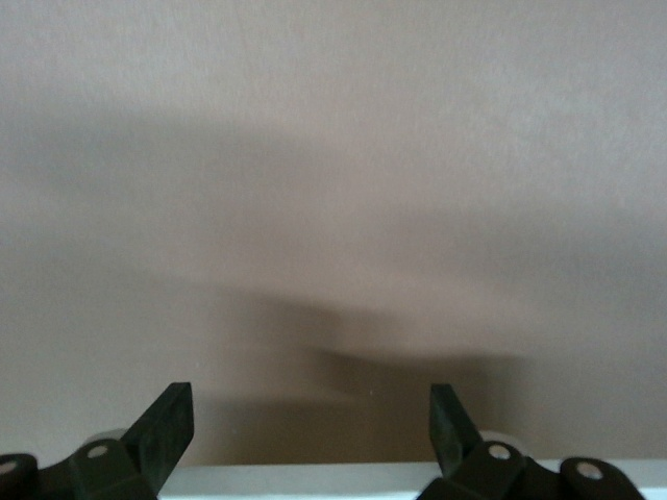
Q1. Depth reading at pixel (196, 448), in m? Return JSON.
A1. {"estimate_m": 0.230}

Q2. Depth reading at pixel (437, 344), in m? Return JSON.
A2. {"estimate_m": 0.200}

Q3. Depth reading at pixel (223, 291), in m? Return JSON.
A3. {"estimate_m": 0.199}

